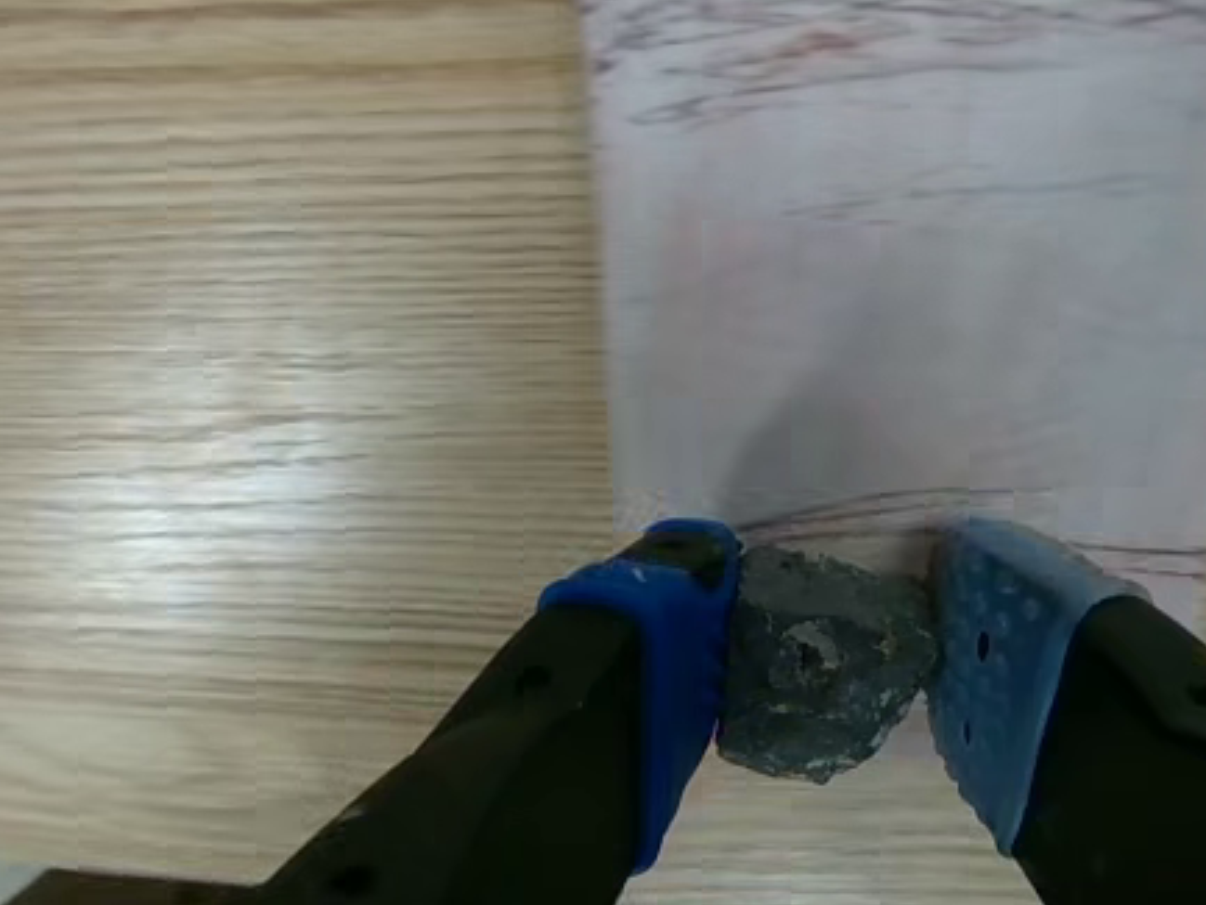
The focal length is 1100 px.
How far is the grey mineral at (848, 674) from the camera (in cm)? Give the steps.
Real span ≈ 2.3 cm
Endpoints: (729, 653), (924, 688)
Apparent span = √((924 - 729)² + (688 - 653)²) = 198 px
Distance from the camera = focal length · real span / apparent span = 1100 · 2.3 / 198 = 12.8 cm
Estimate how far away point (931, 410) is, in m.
0.108
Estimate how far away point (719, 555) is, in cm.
12.1
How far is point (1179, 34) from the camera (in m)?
0.088
